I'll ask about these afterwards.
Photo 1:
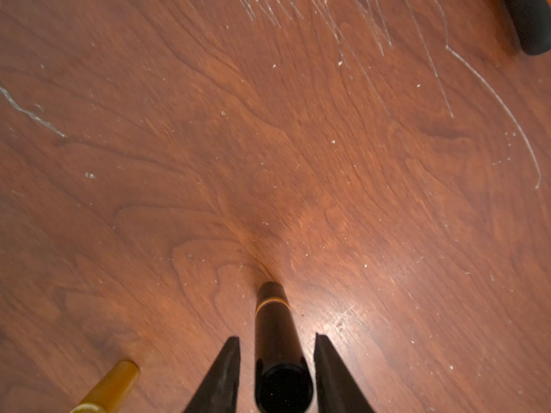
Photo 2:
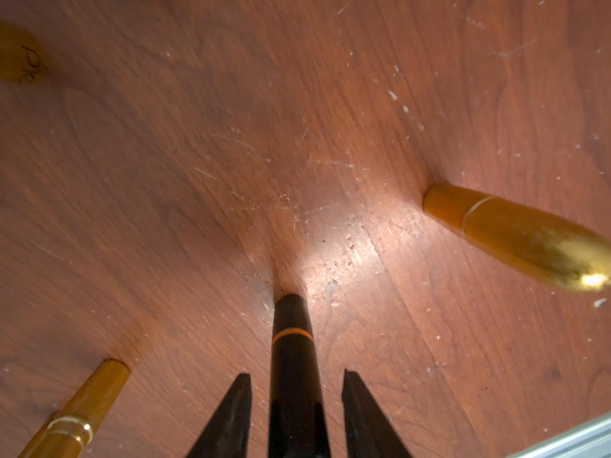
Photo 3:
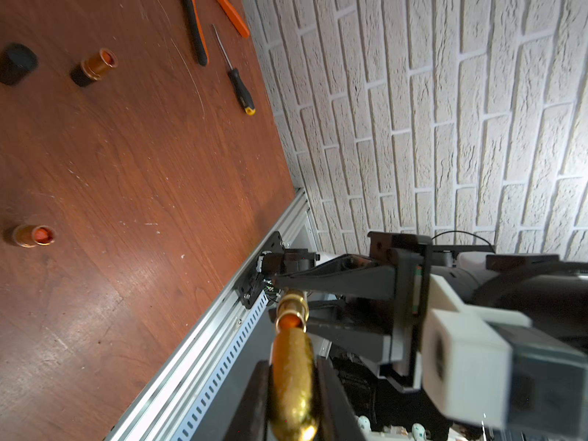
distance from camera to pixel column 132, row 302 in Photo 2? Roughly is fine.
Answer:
0.14 metres
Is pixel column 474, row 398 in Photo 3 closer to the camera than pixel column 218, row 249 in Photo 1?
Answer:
yes
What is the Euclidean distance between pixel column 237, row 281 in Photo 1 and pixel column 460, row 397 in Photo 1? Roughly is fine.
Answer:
0.19 metres
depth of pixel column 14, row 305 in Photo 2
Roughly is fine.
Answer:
0.14 metres
